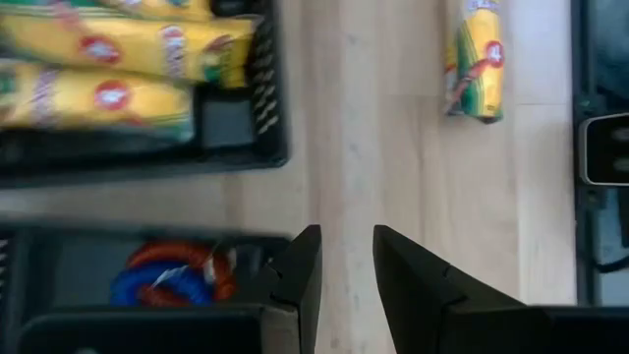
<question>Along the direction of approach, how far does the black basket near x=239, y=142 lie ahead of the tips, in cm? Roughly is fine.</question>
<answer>8 centimetres.</answer>
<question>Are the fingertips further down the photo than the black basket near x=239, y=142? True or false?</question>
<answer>True.</answer>
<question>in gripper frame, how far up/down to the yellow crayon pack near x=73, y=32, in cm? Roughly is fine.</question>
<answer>Up: 7 centimetres.</answer>
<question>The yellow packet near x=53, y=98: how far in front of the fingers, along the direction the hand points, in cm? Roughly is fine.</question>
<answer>5 centimetres.</answer>
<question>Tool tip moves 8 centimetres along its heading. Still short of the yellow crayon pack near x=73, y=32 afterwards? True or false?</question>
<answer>False.</answer>
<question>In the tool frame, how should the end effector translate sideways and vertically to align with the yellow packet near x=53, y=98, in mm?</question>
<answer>Left: 129 millimetres, up: 41 millimetres.</answer>
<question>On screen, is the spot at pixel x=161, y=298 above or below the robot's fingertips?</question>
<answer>Below.</answer>
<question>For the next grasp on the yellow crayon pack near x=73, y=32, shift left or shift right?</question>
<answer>Left.</answer>
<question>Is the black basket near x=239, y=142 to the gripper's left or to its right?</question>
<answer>Left.</answer>
